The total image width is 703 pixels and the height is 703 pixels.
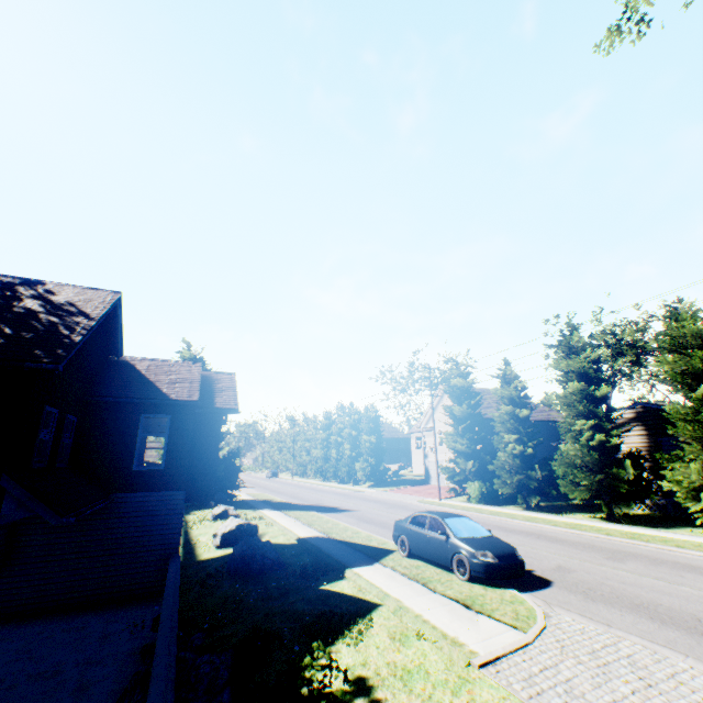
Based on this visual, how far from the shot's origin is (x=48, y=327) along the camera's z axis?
10.3 metres

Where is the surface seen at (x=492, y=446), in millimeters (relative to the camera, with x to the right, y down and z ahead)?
(14394, 9689, 35844)

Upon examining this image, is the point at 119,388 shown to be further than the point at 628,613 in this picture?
Yes

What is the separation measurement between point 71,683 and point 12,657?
2.59 m

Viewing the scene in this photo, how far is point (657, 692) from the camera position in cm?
538

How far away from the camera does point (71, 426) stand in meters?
12.0

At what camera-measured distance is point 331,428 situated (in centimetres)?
6184

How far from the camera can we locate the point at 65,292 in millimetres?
13125

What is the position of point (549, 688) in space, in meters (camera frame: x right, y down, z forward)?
(3.15, 5.35, 5.58)

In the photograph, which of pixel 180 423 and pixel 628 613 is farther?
pixel 180 423

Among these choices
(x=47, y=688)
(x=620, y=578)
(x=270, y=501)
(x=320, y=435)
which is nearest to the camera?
(x=47, y=688)

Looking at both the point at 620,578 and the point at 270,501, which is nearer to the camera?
the point at 620,578

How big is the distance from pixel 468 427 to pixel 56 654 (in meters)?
28.3

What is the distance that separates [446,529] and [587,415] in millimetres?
14798

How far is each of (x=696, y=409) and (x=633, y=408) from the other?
6.83 metres

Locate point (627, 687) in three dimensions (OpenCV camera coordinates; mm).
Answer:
(4332, 5262, 5512)

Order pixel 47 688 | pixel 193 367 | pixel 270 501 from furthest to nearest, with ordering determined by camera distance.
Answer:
1. pixel 270 501
2. pixel 193 367
3. pixel 47 688

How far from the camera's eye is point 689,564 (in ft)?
38.9

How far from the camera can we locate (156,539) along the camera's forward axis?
12.8m

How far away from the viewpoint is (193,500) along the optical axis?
14102 mm

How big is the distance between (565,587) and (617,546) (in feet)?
21.9

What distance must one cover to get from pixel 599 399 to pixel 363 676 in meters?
21.2

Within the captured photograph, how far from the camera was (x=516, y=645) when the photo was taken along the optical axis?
673 centimetres
